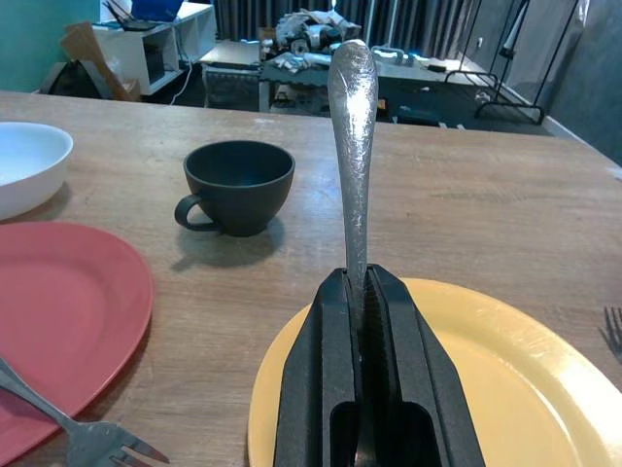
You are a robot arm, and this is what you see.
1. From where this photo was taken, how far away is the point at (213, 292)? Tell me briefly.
I'd say 29.6 cm.
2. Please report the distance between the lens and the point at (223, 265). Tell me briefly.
Roughly 32.5 cm from the viewpoint.
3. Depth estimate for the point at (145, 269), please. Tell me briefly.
Around 29.2 cm.
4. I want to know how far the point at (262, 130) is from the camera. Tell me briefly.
Estimated at 58.9 cm.
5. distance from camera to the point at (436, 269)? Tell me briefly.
Looks like 34.7 cm.
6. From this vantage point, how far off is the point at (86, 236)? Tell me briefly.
About 31.5 cm.
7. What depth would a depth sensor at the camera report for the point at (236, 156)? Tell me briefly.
Around 36.0 cm.
